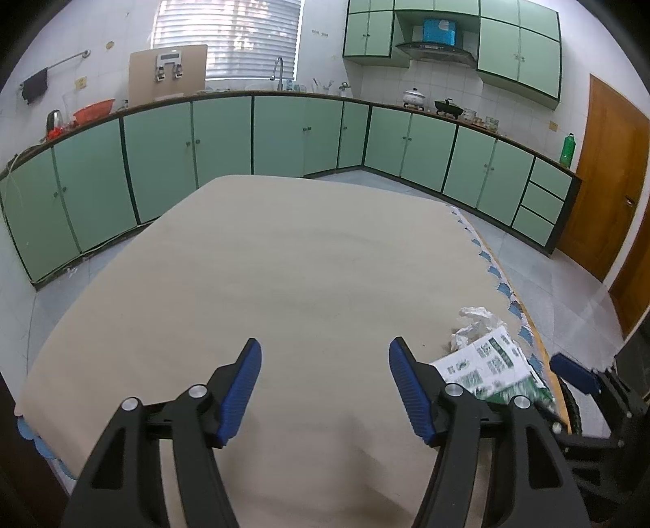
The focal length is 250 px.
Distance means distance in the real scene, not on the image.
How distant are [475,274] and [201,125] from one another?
156.6cm

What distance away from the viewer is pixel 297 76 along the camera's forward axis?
5.993 ft

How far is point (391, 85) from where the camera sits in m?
2.186

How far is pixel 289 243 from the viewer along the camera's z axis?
0.297m

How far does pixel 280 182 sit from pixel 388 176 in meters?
2.158

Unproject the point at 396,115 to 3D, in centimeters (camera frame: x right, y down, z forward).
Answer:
(67.5, -153.7, 193.7)

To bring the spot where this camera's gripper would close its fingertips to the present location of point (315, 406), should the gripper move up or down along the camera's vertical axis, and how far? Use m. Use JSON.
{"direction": "down", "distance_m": 0.050}

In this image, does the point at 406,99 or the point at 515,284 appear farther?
the point at 406,99

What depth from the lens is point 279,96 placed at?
1389 millimetres

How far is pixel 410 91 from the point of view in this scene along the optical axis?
1.862m

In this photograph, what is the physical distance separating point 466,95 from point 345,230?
264.4cm

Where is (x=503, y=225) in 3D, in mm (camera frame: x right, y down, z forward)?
(1525, -441, 1699)

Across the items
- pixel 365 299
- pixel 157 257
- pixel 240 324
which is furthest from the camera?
pixel 157 257

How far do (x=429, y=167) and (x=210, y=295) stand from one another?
2.296m

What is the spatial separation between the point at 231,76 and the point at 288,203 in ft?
6.501

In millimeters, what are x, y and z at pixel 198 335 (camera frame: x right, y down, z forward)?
(-104, 48, 181)

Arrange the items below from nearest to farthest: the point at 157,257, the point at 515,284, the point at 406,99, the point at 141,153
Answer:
the point at 157,257 < the point at 141,153 < the point at 515,284 < the point at 406,99

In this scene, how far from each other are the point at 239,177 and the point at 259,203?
163mm

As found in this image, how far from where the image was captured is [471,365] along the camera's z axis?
150 mm

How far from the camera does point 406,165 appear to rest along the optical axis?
7.002 ft

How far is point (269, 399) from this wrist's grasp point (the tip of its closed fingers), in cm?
6.2

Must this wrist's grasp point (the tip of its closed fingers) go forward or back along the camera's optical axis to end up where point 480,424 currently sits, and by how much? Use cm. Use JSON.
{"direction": "back", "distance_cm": 7.3}

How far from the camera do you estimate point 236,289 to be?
22.8 cm

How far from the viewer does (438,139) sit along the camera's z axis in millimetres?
1785

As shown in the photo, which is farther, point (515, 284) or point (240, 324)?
point (515, 284)

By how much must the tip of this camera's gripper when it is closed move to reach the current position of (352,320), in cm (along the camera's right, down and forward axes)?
(2.3, 0.3, 8.0)
